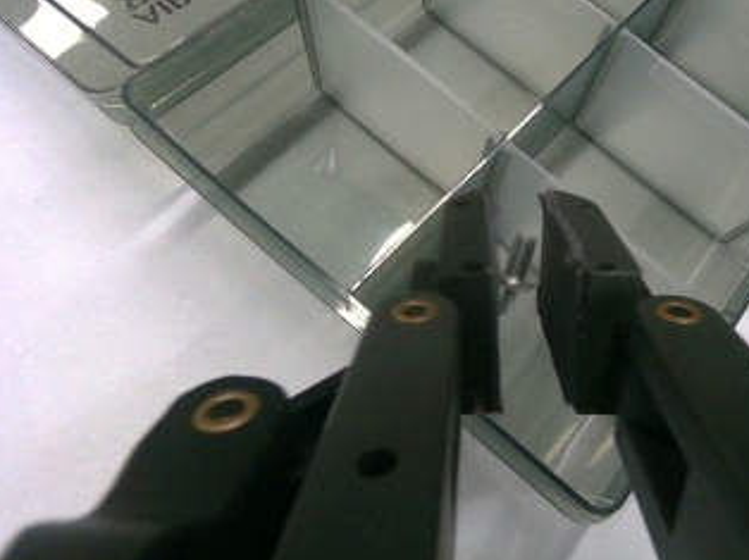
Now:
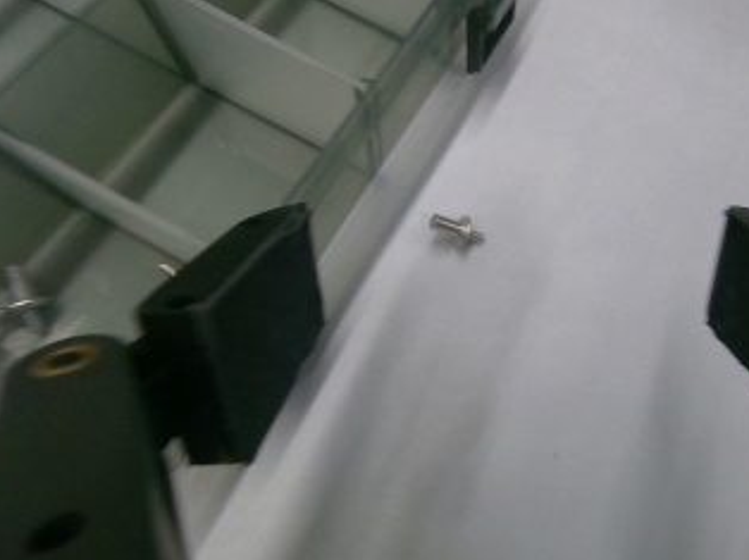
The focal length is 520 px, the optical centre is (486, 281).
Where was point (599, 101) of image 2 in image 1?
out of view
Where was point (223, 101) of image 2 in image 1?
[591, 143]
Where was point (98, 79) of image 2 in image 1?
[552, 115]
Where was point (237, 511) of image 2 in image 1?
[595, 536]
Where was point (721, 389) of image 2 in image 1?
out of view
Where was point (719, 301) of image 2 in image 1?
on the gripper
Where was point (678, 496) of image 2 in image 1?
out of view
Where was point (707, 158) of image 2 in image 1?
out of view
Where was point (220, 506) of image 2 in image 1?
[581, 528]
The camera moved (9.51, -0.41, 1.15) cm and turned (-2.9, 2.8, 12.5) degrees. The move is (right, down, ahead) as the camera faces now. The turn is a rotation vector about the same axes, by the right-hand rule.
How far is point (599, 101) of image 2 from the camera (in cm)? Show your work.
Match in image 1: out of view, so can't triangulate
Depth by eye: about 17.8 cm
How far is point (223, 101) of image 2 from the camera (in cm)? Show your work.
Match in image 1: (591, 143)
Lens distortion: small
Corrected for the turn = (591, 143) rotated by (2.9, -2.8, -12.5) degrees = (531, 99)
Shift in x = 531 - 223 = 308 px
Pixels from centre = 531 - 486 = 45 px
Depth = (focal length * move right - pixels from centre * move ahead) / shift = (520 * 9.51 - 45 * 1.15) / 308 = (4945.2 - 51.75) / 308 = 4893.45 / 308 = 15.9 cm
